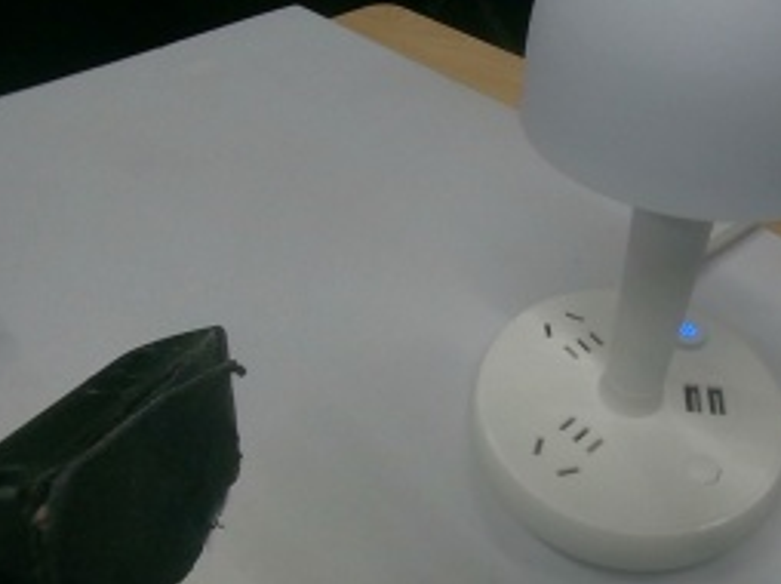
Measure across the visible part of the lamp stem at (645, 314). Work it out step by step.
True span ≈ 1.9 cm
Edge pixels: (620, 309), (681, 321)
Span in the image = √((681 − 620)² + (321 − 309)²) = 62 px
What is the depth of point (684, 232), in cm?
18.5
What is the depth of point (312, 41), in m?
0.522
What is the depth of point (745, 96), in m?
0.126
